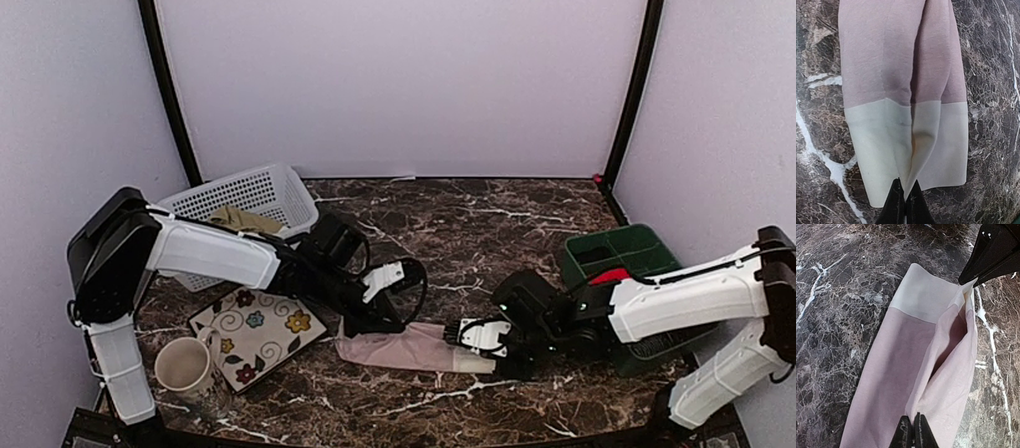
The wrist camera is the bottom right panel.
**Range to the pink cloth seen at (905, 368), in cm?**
Around 15.4 centimetres

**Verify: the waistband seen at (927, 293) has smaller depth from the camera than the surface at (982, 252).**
No

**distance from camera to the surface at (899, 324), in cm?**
Around 16.9 centimetres

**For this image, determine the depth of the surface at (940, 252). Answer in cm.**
Around 23.0 centimetres

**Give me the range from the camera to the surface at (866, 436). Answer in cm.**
Around 12.3 centimetres

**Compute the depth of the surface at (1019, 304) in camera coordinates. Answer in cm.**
Around 22.0 centimetres

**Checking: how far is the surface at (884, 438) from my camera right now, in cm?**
Around 12.6 centimetres

